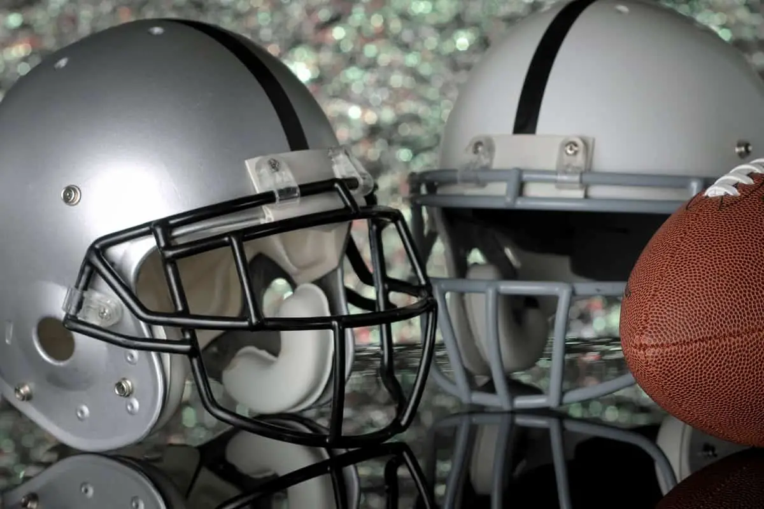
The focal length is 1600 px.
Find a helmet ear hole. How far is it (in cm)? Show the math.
Position in the image: (54, 340)
Endpoints: (42, 318), (66, 360)
Span in the image = √((66 − 42)² + (360 − 318)²) = 48 px
Real span ≈ 3.1 cm
Distance = focal length × real span ÷ span in the image = 1600 × 3.1 ÷ 48 = 103.3 cm
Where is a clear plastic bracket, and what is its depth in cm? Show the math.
Position in the image: (92, 306)
Endpoints: (64, 298), (121, 316)
Span in the image = √((121 − 64)² + (316 − 298)²) = 60 px
Real span ≈ 3.5 cm
Distance = focal length × real span ÷ span in the image = 1600 × 3.5 ÷ 60 = 93.3 cm
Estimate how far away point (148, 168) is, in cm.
93.5
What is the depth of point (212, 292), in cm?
109.3
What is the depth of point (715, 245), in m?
0.864
